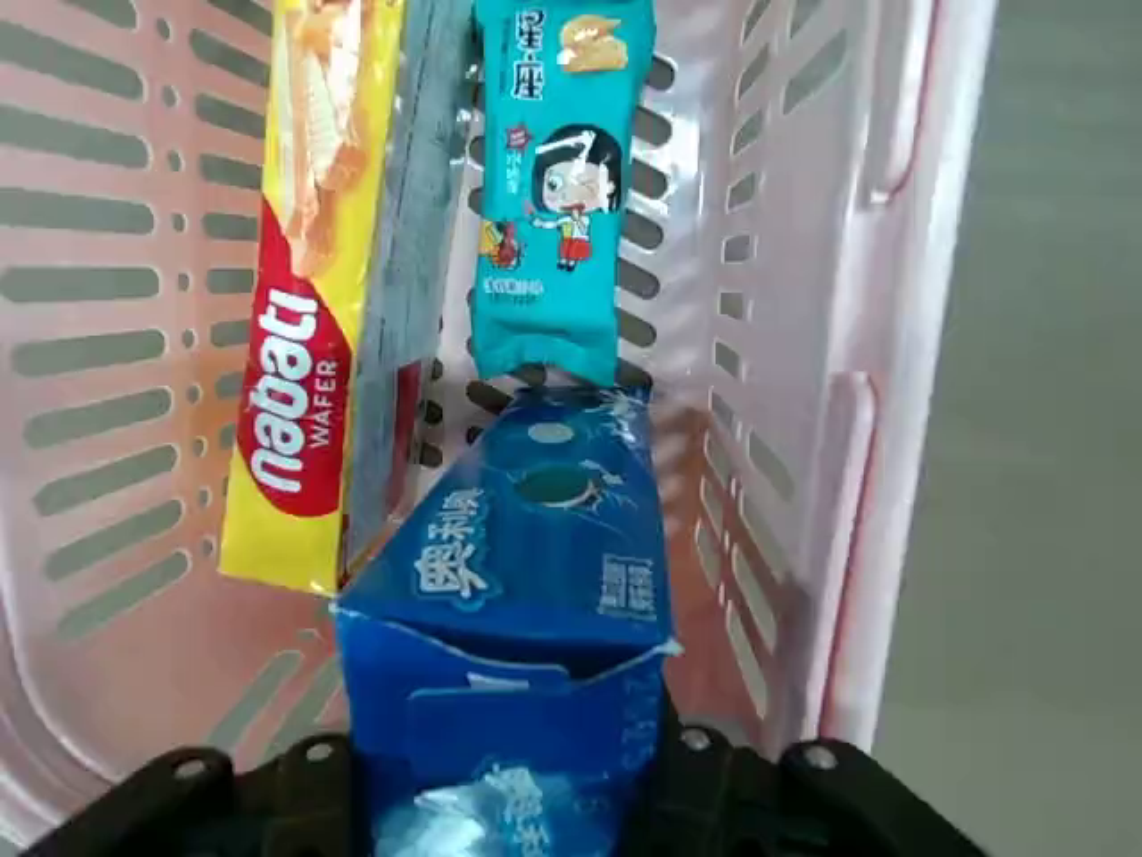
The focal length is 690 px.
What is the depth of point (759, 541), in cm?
16.8
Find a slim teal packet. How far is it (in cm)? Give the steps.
Location: (564, 61)
Edge pixels: (483, 191), (624, 192)
Size in pixels = √((624 - 483)² + (192 - 191)²) = 141 px
Actual size ≈ 4.5 cm
Depth = focal length × actual size / size in pixels = 690 × 4.5 / 141 = 22.0 cm
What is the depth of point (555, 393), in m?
0.254
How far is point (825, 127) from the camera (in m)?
0.133
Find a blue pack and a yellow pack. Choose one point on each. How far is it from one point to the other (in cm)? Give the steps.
Blue pack: at (505, 632), depth ≈ 9.5 cm
Yellow pack: at (334, 45), depth ≈ 16.1 cm
Gap across the image ≈ 12.7 cm
Depth gap = 16.1 - 9.5 = 6.6 cm
Distance = √(gap across the image² + depth gap²) = √(12.7² + 6.6²) = 14.3 cm
